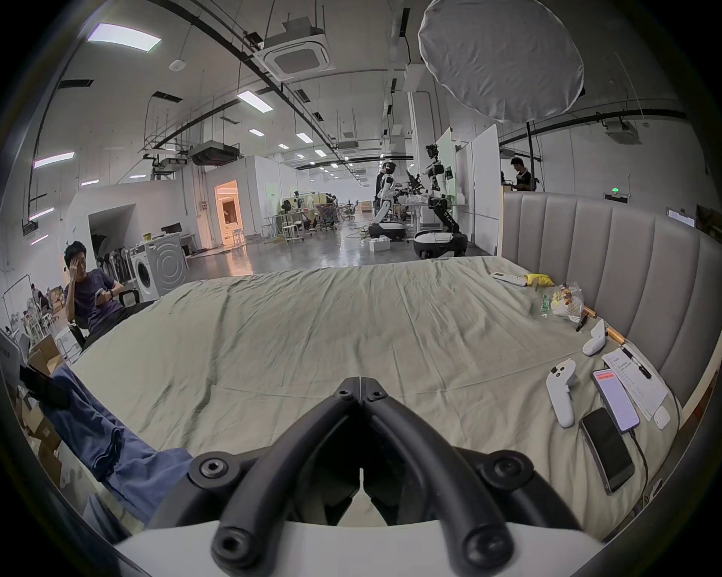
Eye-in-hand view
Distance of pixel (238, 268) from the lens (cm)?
The camera is 368.8 centimetres from pixel (238, 268).
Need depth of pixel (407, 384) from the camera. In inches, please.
I'd estimate 13.7 inches.
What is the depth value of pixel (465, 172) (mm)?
Roughly 3088 millimetres.
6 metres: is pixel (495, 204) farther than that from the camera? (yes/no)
No.
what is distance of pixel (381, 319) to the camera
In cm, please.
56.3 centimetres or so.
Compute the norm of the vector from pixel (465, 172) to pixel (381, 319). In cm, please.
roughly 373.7 centimetres
